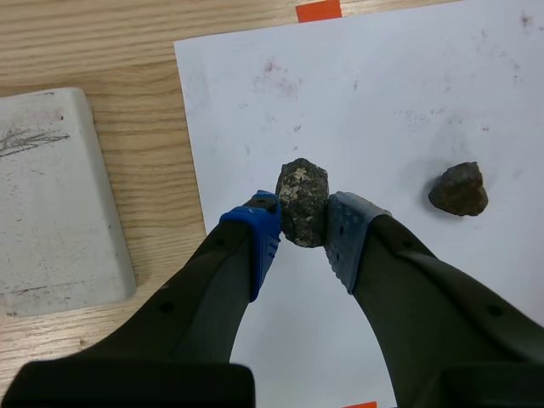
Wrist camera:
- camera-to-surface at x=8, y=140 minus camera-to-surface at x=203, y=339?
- 6.1 cm
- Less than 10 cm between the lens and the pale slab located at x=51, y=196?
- no
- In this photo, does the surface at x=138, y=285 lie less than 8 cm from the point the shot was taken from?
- no
